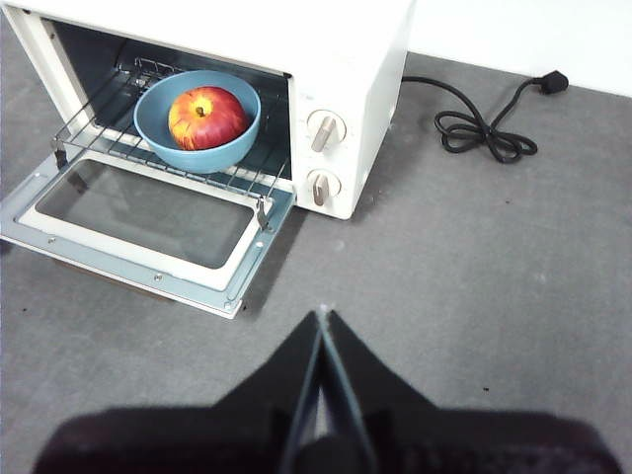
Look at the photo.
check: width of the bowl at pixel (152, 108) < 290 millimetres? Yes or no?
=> yes
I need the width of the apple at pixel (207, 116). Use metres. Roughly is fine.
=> ~0.07 metres
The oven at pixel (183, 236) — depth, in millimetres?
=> ~513 millimetres
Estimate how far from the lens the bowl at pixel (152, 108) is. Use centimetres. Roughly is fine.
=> ~45 centimetres
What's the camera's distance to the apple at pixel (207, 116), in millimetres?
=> ~418 millimetres
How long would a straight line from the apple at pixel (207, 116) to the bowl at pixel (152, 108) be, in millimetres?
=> ~75 millimetres
